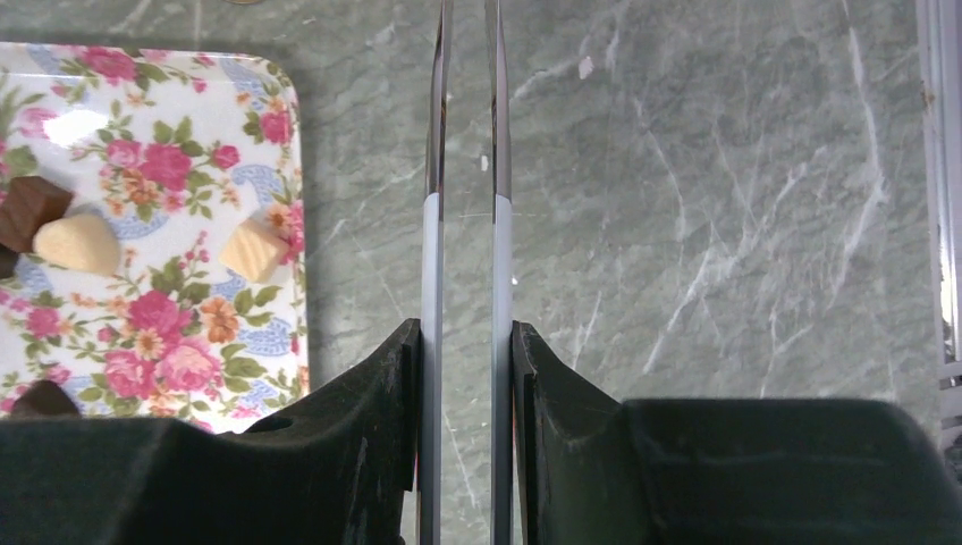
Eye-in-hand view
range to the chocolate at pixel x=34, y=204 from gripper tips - 24.1 centimeters.
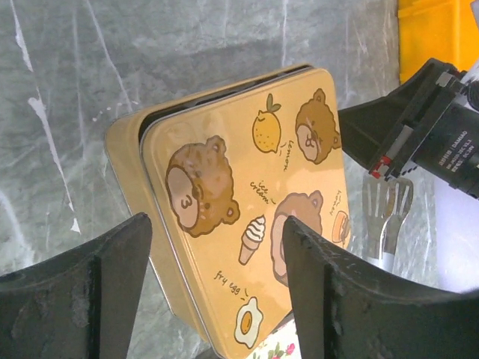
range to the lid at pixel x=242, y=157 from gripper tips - 8.5 centimeters.
